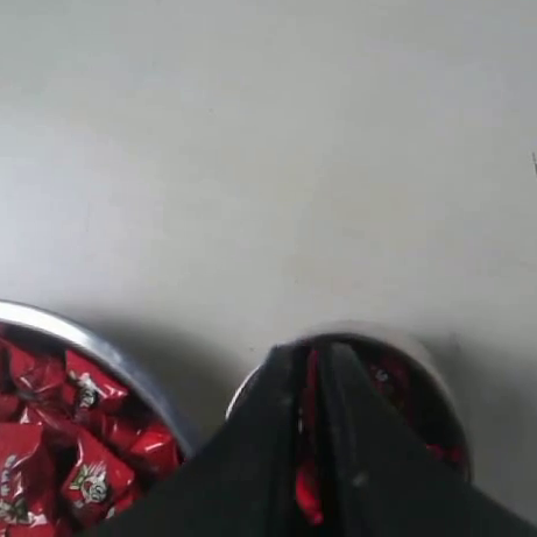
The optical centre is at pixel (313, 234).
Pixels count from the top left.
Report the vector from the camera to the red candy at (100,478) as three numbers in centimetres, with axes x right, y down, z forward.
(-7.9, 9.1, 21.4)
